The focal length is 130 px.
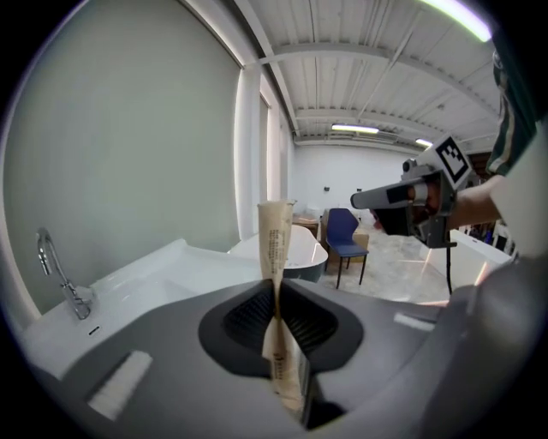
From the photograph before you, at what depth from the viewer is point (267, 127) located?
199.9cm

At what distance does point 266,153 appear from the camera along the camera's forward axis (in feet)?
6.773

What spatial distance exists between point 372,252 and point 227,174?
2.479 meters

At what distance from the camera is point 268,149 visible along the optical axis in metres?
2.114

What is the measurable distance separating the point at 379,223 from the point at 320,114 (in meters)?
3.241

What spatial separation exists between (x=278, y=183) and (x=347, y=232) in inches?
54.62

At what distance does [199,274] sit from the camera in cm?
40.3

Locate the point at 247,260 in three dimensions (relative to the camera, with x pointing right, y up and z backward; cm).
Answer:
(-11.1, -16.2, -47.3)

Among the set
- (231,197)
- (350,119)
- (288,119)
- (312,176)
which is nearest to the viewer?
(231,197)

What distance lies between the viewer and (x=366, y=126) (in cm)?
224.0

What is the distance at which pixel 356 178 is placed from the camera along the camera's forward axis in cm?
355.8

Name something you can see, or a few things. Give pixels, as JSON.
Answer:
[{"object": "white panelled ceiling", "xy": [342, 78]}]

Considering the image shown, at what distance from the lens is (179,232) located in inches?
26.48

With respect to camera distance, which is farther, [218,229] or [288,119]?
[288,119]

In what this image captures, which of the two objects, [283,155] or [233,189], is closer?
[233,189]

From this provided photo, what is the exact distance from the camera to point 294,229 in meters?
1.669

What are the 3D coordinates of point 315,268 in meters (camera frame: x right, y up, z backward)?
(0.217, -0.281, -0.669)

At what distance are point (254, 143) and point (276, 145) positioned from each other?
1.002 metres
